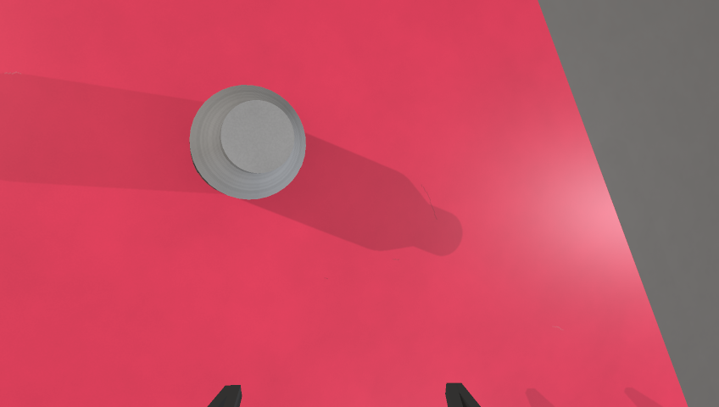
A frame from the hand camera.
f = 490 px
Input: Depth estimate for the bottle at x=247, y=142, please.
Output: 202 mm
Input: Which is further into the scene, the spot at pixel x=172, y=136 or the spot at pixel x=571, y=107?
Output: The spot at pixel x=571, y=107
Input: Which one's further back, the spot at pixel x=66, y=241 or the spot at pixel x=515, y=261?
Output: The spot at pixel x=515, y=261
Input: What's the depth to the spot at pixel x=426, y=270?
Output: 354 mm
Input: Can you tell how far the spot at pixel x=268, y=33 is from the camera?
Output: 311 mm
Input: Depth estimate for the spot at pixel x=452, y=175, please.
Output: 357 mm
